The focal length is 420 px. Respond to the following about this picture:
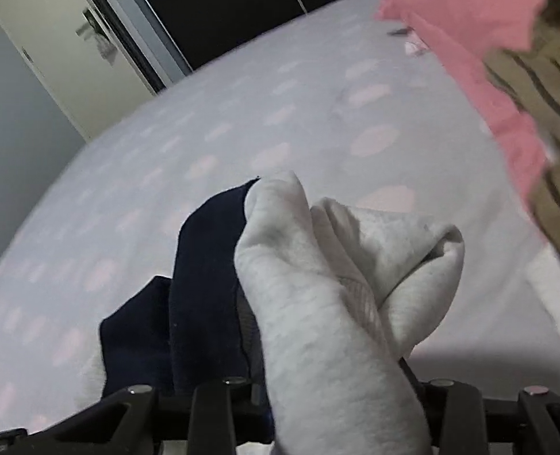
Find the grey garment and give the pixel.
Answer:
(346, 309)

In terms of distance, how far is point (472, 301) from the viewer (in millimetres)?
292

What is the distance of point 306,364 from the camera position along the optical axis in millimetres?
89

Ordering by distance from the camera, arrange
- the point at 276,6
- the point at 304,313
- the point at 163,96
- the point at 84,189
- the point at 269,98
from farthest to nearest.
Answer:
1. the point at 276,6
2. the point at 163,96
3. the point at 84,189
4. the point at 269,98
5. the point at 304,313

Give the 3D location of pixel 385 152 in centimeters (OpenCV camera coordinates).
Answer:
(12.4, -9.1, 49.9)

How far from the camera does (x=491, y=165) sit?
38.3 centimetres

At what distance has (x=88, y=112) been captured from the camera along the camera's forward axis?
2.655m

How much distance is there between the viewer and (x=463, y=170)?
402mm

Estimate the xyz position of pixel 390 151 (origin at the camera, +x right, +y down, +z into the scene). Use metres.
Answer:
(0.128, -0.091, 0.493)

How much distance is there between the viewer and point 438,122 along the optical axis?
0.489 metres

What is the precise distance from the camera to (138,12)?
7.424ft

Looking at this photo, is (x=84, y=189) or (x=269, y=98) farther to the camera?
(x=84, y=189)

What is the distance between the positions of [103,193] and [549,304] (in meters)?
1.039

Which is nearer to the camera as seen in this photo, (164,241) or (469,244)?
(469,244)

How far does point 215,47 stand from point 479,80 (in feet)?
7.337

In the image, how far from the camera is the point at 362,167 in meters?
0.501

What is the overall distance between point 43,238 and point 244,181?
0.786m

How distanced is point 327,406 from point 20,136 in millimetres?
2861
